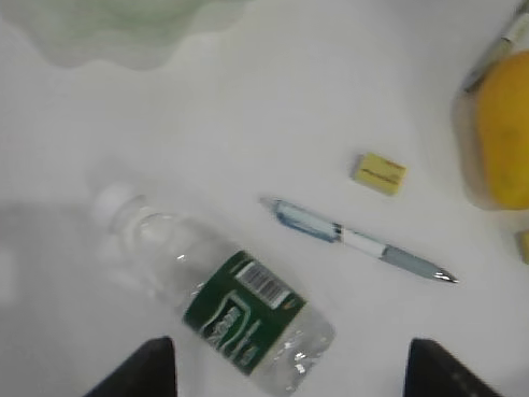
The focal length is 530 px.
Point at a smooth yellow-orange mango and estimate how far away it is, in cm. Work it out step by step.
Position in the image: (527, 98)
Edges: (527, 51), (527, 208)
Apparent size = 208 - 51 = 157 px
True size ≈ 11.0 cm
Depth = focal length × true size / apparent size = 530 × 11.0 / 157 = 37.1 cm
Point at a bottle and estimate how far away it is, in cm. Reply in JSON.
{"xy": [224, 293], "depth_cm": 30.9}
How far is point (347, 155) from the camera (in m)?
0.393
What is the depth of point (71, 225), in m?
0.375
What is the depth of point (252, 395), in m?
0.349
